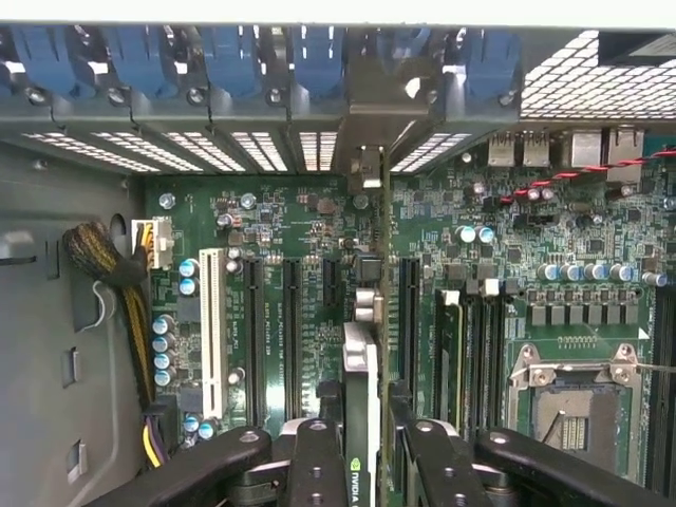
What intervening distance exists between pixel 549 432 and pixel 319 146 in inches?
7.89

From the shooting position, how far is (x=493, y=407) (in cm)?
22.7

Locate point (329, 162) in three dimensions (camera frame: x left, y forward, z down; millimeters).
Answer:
(3, 180, -42)

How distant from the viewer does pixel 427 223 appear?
221mm

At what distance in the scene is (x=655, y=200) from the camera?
225 mm

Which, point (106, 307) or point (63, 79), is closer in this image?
point (63, 79)

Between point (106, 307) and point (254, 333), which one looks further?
point (254, 333)

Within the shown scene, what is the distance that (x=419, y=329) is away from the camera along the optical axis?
0.223 meters

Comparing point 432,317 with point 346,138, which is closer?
point 346,138

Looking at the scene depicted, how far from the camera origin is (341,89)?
10.5cm

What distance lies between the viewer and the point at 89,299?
16.9cm

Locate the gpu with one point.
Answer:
[361, 412]

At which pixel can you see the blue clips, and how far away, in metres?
(317, 52), 0.093 metres

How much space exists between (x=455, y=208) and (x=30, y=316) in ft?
0.628

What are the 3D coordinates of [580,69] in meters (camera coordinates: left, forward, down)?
(-0.075, 0.126, -0.058)

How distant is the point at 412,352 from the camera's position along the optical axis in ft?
0.713

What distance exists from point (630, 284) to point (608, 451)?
3.74 inches

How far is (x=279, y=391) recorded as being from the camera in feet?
0.730

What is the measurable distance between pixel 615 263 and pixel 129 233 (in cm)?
25.8
